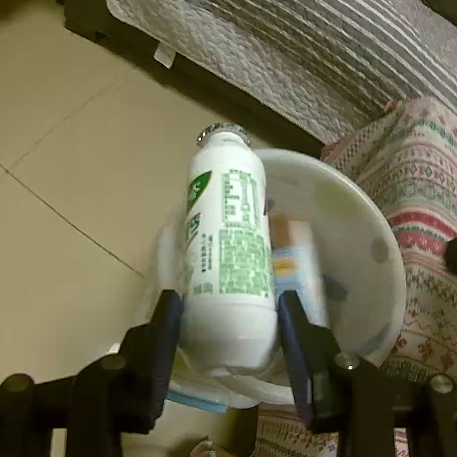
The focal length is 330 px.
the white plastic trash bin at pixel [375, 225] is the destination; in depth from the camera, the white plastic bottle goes farther
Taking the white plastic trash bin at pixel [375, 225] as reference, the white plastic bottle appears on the left side in the photo.
